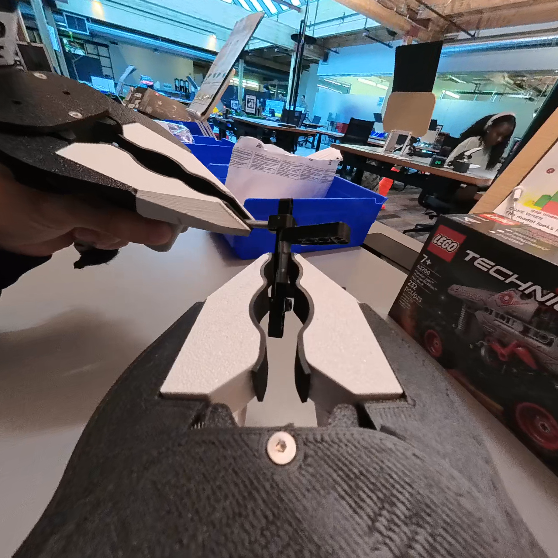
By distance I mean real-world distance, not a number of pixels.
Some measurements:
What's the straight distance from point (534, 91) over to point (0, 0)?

784.4 cm

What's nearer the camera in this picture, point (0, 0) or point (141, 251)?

point (0, 0)

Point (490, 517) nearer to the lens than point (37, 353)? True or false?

true

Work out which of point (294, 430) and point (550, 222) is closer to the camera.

point (294, 430)

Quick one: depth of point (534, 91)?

476.7 cm

